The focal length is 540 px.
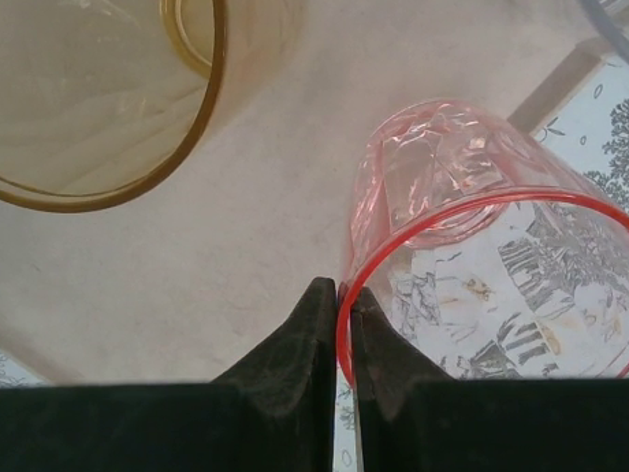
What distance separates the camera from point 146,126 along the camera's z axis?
258mm

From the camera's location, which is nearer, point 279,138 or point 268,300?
point 279,138

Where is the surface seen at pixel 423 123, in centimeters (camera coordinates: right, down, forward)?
(4.6, -4.8, 22.5)

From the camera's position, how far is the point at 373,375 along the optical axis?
8.3 cm

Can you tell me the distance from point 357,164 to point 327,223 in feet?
0.109

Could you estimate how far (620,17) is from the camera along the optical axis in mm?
208

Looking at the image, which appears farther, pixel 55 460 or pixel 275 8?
pixel 275 8

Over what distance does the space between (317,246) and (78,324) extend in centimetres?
15.0

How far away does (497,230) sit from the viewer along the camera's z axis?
226 millimetres

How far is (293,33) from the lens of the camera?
0.231 metres

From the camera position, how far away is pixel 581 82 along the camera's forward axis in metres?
0.221

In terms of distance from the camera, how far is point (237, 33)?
0.115m

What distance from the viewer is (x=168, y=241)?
281 mm

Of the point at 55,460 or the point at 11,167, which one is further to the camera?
the point at 11,167

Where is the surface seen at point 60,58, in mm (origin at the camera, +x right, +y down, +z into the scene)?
(-119, -83, 253)

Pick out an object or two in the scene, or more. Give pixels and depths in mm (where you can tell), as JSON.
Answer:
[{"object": "amber glass", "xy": [56, 47]}, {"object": "pale pink tray", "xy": [356, 47], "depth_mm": 229}, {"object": "pink glass", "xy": [501, 266]}]

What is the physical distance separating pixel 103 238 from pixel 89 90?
0.251ft

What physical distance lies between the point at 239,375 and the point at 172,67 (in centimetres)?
19.6
